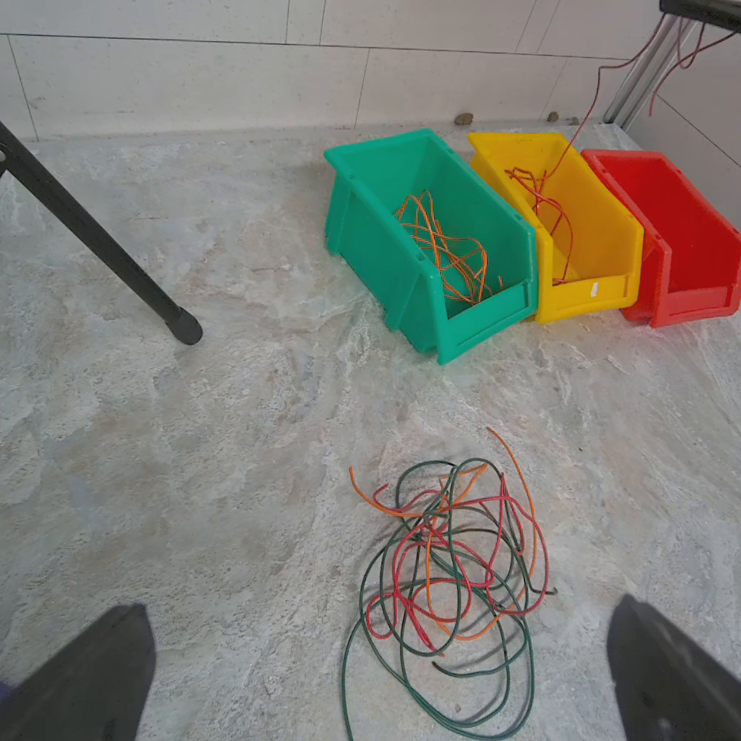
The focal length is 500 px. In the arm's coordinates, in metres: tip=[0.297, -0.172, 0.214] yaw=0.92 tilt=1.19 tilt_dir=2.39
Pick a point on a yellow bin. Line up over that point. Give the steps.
Yellow bin: at (599, 283)
Going straight down, the gripper lands at: (282, 725)
Error right in the image ≈ 0.235 m
Error up in the image ≈ 0.299 m
Image right, in the arm's axes = (cos(yaw), sin(yaw)) = (cos(0.92), sin(0.92)) = (0.606, 0.796)
Image up, in the arm's axes = (-sin(yaw), cos(yaw)) = (-0.796, 0.606)
Move = error right · image right + error up · image up = 0.235 · (0.606, 0.796) + 0.299 · (-0.796, 0.606) = (-0.096, 0.368) m
Goal = tip + move = (0.297, -0.172) + (-0.096, 0.368) = (0.201, 0.196) m
Length of the move = √((-0.096)² + 0.368²) = 0.380 m
Lined up already (within 0.02 m)? 0.380 ≥ 0.02, so no
